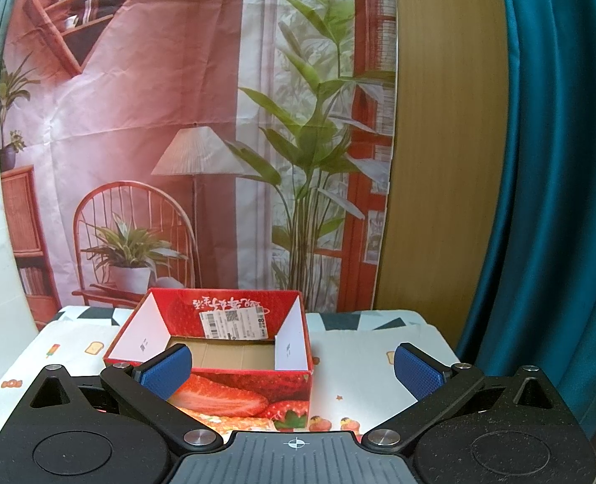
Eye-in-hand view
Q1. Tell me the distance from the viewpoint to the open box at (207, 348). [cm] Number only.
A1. 60.0

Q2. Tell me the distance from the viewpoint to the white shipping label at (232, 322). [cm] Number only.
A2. 60.3

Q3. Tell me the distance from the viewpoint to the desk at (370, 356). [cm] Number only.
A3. 60.2

